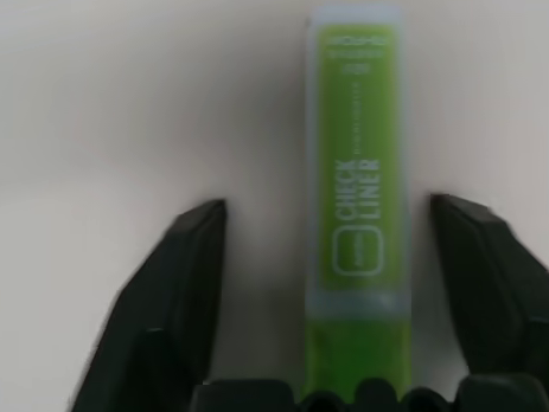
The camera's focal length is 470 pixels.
What's the distance to the green bar at column 358, row 171 from the camera position? Answer in centimetres. Leave out the unit. 10.2
What's the distance to the point at column 225, row 163 from the camera position? Answer in centimetres. Leave out the unit. 12.2
What's the distance to the point at column 429, row 19 from the camera position? Answer in centimetres. Leave out the unit. 12.2
What's the distance to the point at column 281, row 174 from the camera position? Answer in centimetres. Leave out the unit. 12.1
What's the distance to the point at column 178, row 77 from the camera position? Answer in centimetres. Leave out the unit. 12.5
What's the distance to the point at column 96, row 100 from the camera position? Answer in centimetres. Leave out the unit. 12.6
Checking: how far is the point at column 428, row 193 from my camera right now? Answer in centimetres. Leave out the unit. 11.9
